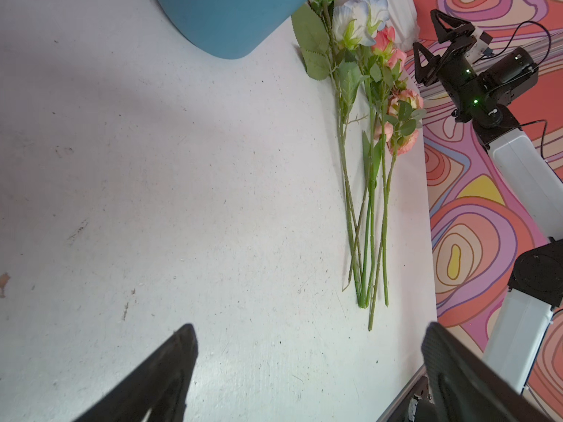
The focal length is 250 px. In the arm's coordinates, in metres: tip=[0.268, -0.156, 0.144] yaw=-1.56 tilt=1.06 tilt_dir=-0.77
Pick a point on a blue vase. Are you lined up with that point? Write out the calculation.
Blue vase: at (224, 15)
Going straight down, the gripper lands at: (167, 299)
Error right in the image ≈ 0.000 m
Error up in the image ≈ 0.191 m
Image right, in the arm's axes = (cos(yaw), sin(yaw)) = (cos(-1.56), sin(-1.56)) = (0.011, -1.000)
Image up, in the arm's axes = (-sin(yaw), cos(yaw)) = (1.000, 0.011)
Move = error right · image right + error up · image up = 0.000 · (0.011, -1.000) + 0.191 · (1.000, 0.011) = (0.191, 0.002) m
Goal = tip + move = (0.268, -0.156) + (0.191, 0.002) = (0.459, -0.154) m
Distance to move = √(0.191² + 0.002²) = 0.191 m
Lined up (within 0.02 m)? 0.191 ≥ 0.02, so no
